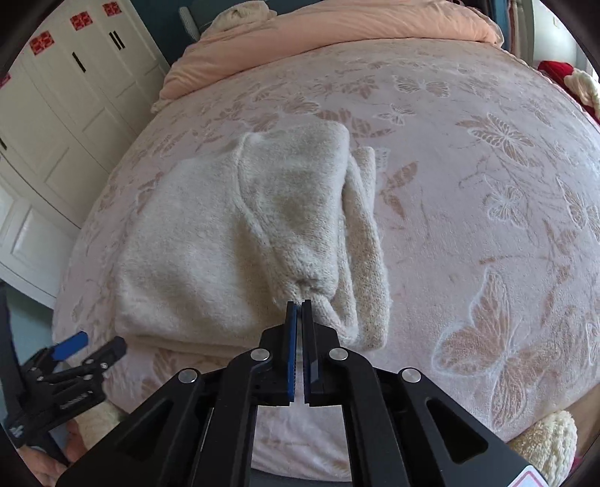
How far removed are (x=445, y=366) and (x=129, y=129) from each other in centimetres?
185.9

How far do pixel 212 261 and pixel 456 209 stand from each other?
22.4 centimetres

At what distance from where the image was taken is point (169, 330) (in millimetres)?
156

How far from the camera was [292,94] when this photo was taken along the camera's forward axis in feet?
1.33

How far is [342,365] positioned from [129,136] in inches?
70.01

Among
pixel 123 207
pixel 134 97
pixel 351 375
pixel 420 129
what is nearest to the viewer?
pixel 351 375

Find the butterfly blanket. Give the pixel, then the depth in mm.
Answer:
(469, 225), 176 mm

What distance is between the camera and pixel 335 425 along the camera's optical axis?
13.6 centimetres

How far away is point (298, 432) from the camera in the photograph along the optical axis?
13.9cm

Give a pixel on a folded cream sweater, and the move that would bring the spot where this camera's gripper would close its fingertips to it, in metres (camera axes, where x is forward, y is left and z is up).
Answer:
[225,240], offset (0.040, 0.058, 0.045)

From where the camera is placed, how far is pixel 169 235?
18.2 cm

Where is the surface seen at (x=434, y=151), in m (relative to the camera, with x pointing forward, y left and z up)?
(0.232, -0.163, 0.124)

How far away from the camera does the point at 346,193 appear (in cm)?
16.6

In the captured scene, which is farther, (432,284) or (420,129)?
(420,129)

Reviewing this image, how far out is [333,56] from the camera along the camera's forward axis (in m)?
0.52

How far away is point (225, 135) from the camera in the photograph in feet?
1.26

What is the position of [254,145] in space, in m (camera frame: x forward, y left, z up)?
(0.225, 0.050, 0.113)

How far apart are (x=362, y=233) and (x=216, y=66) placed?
0.94 m
